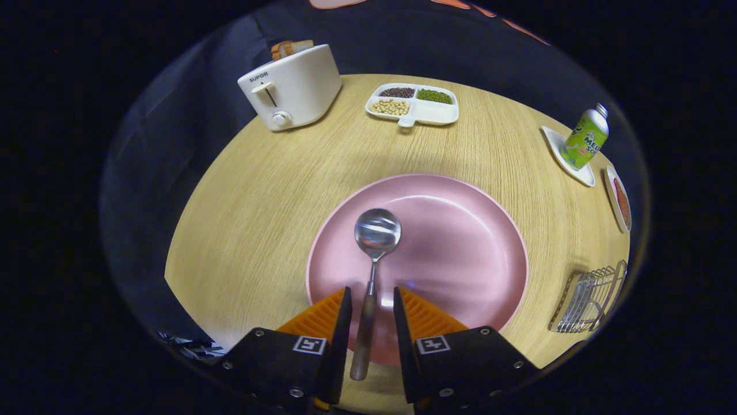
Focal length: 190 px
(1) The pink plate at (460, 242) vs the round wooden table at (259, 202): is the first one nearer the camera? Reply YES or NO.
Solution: YES.
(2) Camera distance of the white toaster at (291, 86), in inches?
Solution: Approximately 7.8 in.
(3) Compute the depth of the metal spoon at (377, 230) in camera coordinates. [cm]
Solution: Approximately 17.7 cm.
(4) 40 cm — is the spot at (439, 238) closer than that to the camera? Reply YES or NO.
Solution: YES.
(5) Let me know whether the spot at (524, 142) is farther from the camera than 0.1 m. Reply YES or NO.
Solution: YES.
